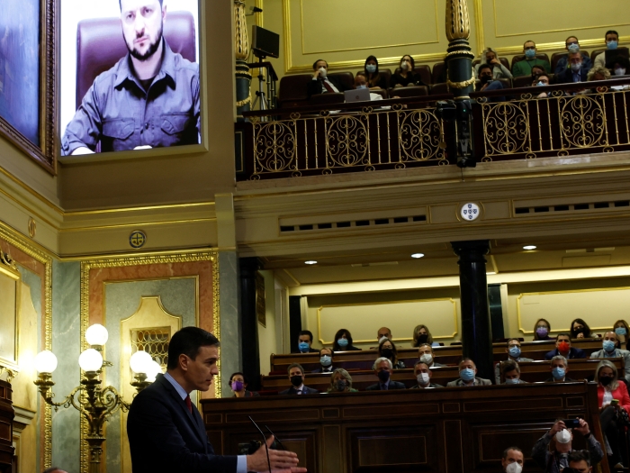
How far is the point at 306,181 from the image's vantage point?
12255 mm

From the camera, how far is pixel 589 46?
16054 millimetres

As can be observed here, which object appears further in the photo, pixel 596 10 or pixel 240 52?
pixel 596 10

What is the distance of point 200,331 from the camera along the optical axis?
3.57 meters

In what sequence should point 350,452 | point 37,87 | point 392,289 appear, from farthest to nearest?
point 392,289 > point 37,87 > point 350,452

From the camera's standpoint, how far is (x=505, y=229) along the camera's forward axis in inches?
473

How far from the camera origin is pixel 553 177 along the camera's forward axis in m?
11.8

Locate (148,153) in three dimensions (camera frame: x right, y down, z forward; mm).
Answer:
(-1857, -921, 12326)

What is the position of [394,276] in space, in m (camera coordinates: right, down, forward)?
(1.08, 0.54, 15.11)

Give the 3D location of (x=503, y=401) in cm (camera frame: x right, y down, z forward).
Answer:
(158, 138, 932)

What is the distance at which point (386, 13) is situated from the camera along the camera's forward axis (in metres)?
16.5

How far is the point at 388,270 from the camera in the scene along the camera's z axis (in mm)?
14745

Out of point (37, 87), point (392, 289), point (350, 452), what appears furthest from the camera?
point (392, 289)

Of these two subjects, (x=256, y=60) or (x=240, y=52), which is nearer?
(x=240, y=52)

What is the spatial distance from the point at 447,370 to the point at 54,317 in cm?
424

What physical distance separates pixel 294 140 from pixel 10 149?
3135 mm

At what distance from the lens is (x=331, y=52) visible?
54.0 feet

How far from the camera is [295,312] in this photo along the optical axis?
15.3 m

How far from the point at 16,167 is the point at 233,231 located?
2.43m

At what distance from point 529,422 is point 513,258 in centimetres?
526

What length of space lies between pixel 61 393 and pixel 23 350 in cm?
102

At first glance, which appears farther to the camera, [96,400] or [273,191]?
[273,191]

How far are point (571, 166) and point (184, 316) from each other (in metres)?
4.45
